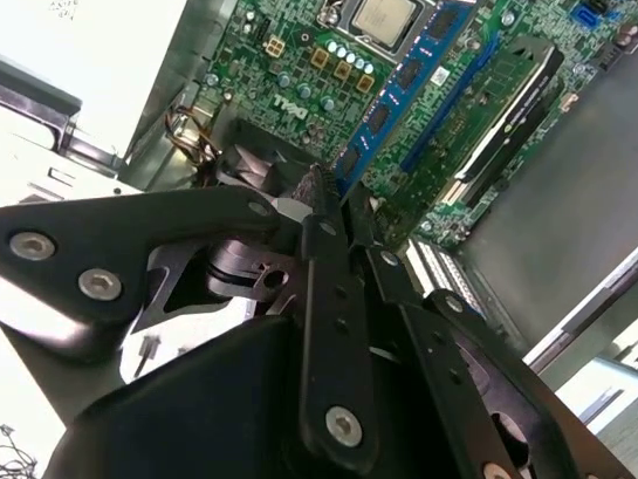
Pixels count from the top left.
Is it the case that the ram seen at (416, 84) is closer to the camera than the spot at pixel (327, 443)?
Nope.
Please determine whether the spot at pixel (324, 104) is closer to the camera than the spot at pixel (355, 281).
Nope.
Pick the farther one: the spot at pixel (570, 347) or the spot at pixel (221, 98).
The spot at pixel (221, 98).
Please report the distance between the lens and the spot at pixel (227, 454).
6.2 centimeters.
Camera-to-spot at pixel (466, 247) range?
39.4 centimeters.
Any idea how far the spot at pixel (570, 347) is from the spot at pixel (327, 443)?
23.4 centimeters.
